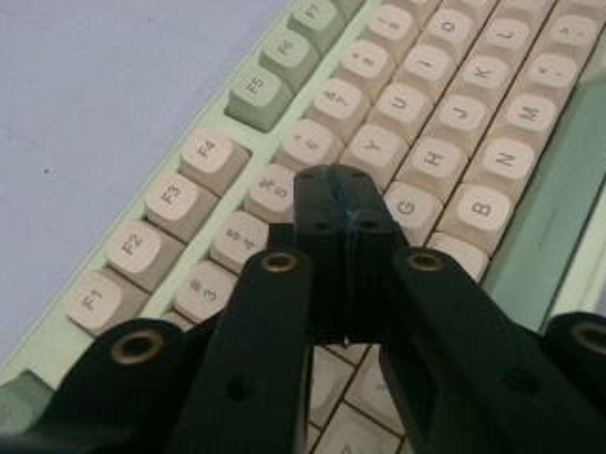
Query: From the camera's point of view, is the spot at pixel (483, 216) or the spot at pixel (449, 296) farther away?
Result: the spot at pixel (483, 216)
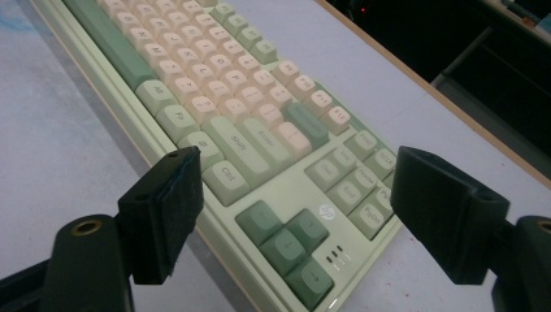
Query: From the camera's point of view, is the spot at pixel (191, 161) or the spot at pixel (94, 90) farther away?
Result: the spot at pixel (94, 90)
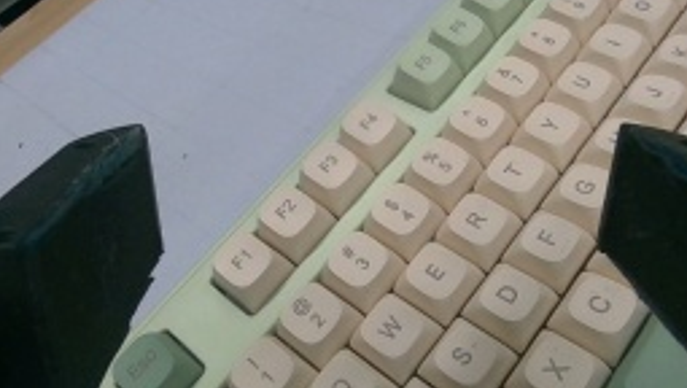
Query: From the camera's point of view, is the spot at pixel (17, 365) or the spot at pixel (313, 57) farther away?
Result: the spot at pixel (313, 57)
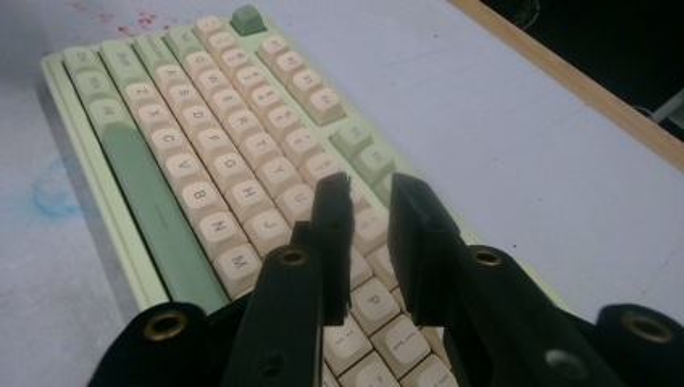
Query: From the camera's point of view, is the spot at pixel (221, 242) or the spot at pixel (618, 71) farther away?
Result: the spot at pixel (618, 71)
